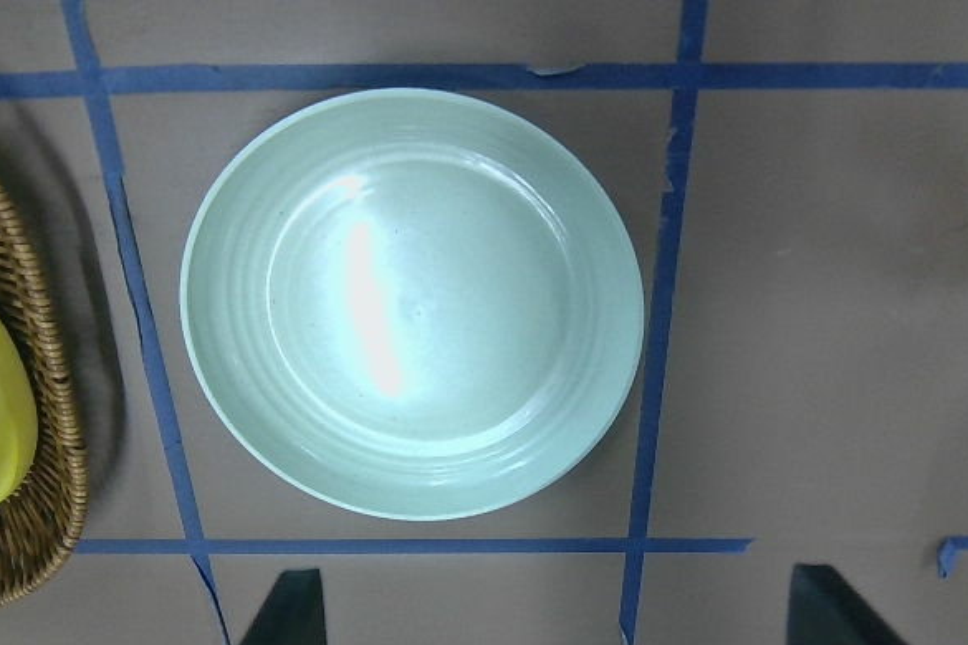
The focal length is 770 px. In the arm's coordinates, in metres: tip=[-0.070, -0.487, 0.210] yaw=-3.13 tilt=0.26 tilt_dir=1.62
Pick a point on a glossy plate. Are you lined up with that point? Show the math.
Glossy plate: pixel (414, 298)
Where the gripper would land: (529, 278)
Error right in the picture ~ -0.051 m
Error up in the picture ~ -0.008 m
Picture right, in the arm's axes = (cos(yaw), sin(yaw)) = (cos(-3.13), sin(-3.13)) = (-1.000, -0.012)
Picture up, in the arm's axes = (-sin(yaw), cos(yaw)) = (0.012, -1.000)
Move = error right * picture right + error up * picture up = -0.051 * (-1.000, -0.012) + (-0.008) * (0.012, -1.000) = (0.051, 0.009) m
New position = tip + move = (-0.070, -0.487) + (0.051, 0.009) = (-0.019, -0.478) m
Distance to move = sqrt(0.051**2 + 0.009**2) = 0.052 m
Lined up (within 0.02 m)? 0.052 >= 0.02, so no
